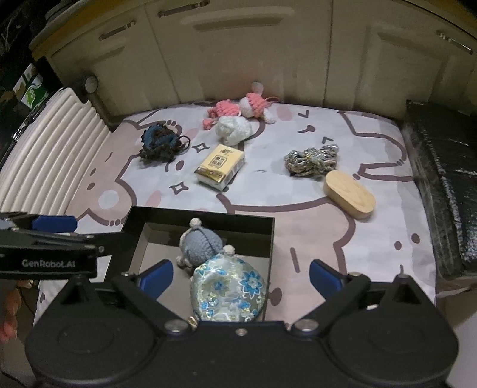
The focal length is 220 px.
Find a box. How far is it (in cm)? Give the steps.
Pixel: (224, 162)
Edge pixels: (206, 184), (234, 148)
Size in pixels = sqrt((234 - 206)^2 + (184 - 148)^2) = 46 px
Physical size: about 7.7 cm
Distance = focal length * physical size / size in pixels = 220 * 7.7 / 46 = 36.8 cm
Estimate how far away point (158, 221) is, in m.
0.307
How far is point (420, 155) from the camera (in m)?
0.305
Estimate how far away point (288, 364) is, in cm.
4.2
